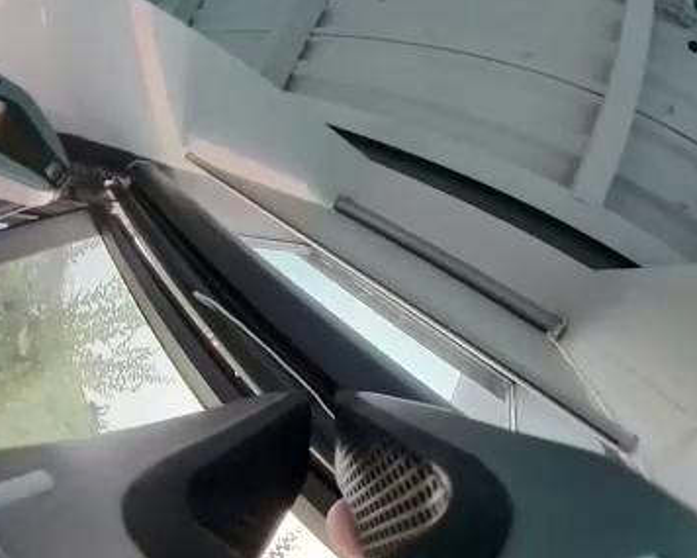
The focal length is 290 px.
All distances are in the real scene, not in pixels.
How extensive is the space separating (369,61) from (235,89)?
1.194 meters

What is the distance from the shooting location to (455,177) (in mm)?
1003

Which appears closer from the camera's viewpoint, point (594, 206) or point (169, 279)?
point (169, 279)

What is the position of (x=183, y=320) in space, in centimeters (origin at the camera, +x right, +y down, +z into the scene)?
(-16.1, 4.3, 26.8)

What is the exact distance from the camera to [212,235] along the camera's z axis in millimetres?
297

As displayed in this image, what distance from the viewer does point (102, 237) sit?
0.369 metres

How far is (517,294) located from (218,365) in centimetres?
77.7

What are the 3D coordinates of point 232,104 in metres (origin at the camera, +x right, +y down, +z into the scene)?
(-0.220, -0.333, 0.488)

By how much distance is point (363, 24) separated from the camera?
4.355 ft

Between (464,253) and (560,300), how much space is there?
29.1 cm

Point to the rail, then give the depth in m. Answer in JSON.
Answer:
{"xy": [177, 277], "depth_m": 0.268}

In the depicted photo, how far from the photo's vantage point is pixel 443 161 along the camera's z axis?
0.981m

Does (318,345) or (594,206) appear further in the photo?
(594,206)

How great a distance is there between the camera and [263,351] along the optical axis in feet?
0.734

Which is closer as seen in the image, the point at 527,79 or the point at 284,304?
the point at 284,304

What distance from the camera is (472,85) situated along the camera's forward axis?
1.105 meters

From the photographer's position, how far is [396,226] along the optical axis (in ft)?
3.014

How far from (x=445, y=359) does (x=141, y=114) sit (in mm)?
876
